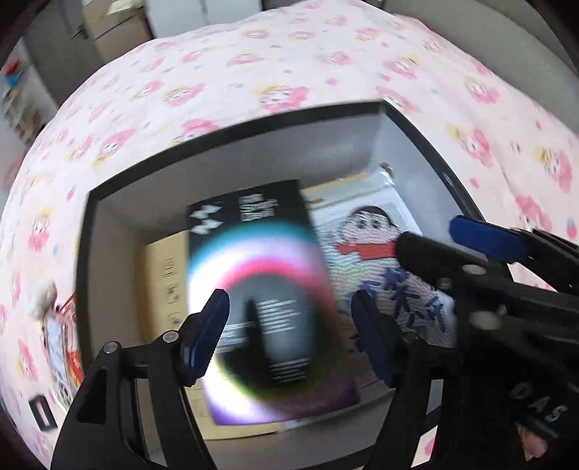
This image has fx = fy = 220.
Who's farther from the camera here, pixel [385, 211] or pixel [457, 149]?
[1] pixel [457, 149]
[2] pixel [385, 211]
[1] pixel [457, 149]
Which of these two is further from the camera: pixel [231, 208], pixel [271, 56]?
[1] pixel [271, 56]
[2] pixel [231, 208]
[1] pixel [271, 56]
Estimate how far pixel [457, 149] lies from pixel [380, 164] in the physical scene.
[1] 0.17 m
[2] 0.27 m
[1] 0.17 m
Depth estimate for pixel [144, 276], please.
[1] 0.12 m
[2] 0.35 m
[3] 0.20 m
[3] 0.20 m
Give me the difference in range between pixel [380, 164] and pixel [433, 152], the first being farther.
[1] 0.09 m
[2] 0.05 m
[1] 0.09 m
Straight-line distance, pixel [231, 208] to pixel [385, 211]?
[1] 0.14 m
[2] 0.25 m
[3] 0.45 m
[1] 0.14 m
